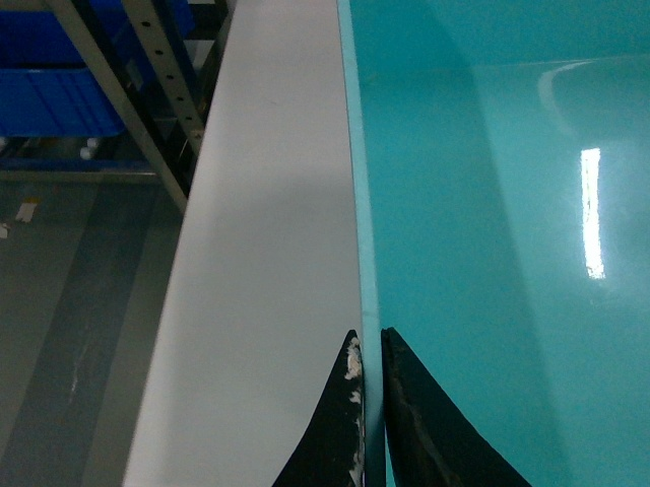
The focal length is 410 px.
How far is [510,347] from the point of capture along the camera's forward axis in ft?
0.558

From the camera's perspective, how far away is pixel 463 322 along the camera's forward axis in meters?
0.174

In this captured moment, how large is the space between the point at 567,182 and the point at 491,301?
7.3 cm

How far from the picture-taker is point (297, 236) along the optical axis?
0.919ft

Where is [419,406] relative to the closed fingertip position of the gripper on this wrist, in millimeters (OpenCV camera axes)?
(6, 5, -28)

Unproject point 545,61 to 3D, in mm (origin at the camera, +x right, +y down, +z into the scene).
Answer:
(115, -105, 222)

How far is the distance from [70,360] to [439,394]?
1144 mm

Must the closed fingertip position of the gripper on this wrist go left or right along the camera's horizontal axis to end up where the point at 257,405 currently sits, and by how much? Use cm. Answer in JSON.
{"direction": "left", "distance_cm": 5.2}

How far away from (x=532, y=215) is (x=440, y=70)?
0.095 metres

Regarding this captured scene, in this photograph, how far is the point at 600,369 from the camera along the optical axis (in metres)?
0.167

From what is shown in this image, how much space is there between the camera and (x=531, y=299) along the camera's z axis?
0.178m

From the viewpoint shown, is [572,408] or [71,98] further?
[71,98]

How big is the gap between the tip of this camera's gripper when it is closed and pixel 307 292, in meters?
0.161

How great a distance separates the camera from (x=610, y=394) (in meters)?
0.164

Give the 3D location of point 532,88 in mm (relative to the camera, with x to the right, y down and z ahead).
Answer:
(105, -88, 216)

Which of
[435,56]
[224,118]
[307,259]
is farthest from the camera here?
[224,118]

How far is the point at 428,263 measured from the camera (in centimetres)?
18.5

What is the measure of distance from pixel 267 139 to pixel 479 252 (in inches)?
8.00

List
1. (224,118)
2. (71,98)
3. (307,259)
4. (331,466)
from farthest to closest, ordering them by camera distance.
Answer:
1. (71,98)
2. (224,118)
3. (307,259)
4. (331,466)

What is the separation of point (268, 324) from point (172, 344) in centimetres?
5.9

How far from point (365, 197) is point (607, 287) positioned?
145 mm

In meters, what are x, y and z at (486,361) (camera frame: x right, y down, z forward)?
(0.062, 0.045, 0.168)

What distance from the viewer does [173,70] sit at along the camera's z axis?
0.667 m

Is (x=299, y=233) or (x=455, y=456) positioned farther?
(x=299, y=233)

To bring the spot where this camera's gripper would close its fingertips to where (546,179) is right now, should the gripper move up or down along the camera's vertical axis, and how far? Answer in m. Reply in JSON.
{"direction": "up", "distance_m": 0.059}

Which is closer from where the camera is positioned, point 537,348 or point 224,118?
point 537,348

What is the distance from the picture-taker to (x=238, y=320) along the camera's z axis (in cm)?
25.2
